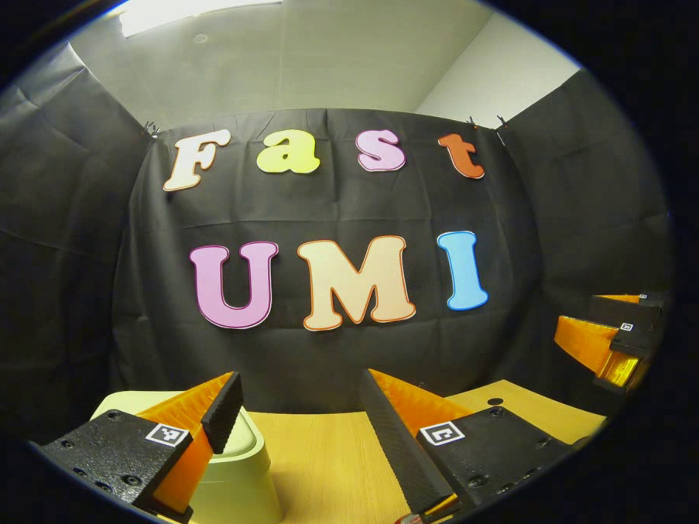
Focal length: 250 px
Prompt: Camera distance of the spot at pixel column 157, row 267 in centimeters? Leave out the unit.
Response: 64.4

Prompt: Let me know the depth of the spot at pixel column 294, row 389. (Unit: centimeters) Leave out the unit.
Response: 64.7

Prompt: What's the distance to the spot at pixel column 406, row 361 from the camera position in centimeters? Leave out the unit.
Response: 69.1

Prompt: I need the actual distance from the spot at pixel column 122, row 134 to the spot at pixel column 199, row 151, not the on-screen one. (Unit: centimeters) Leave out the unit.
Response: 36.4

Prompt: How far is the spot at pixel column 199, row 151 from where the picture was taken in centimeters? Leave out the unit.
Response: 76.0

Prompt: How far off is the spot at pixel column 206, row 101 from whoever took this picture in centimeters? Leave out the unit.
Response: 131.6

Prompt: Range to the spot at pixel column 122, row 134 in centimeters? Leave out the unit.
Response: 49.7

